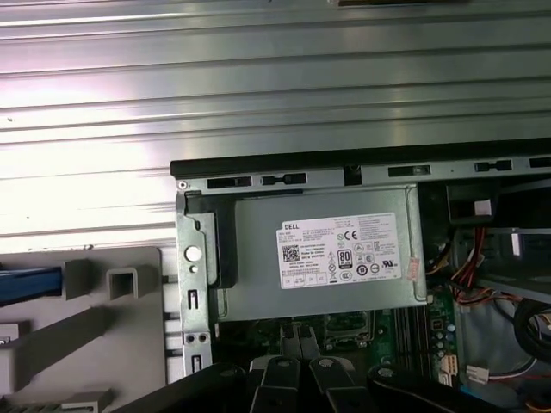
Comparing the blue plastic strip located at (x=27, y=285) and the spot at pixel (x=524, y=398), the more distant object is the spot at pixel (x=524, y=398).
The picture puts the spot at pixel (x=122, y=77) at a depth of 0.381 m.
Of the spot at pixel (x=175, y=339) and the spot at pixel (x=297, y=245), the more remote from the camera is the spot at pixel (x=175, y=339).
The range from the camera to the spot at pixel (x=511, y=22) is 0.396 m.
